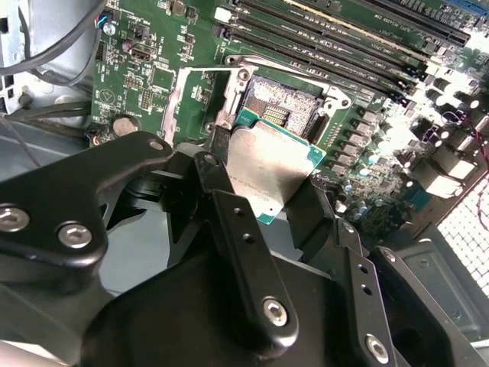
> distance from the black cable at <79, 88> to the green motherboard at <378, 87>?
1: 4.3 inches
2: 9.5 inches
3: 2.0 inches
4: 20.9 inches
2: 9.5 inches
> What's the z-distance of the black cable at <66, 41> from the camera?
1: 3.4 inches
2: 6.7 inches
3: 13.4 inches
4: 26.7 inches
2: 6.7 inches
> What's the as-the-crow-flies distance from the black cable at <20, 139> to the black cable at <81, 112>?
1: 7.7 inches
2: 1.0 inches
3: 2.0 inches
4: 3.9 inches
3: 2.0 inches
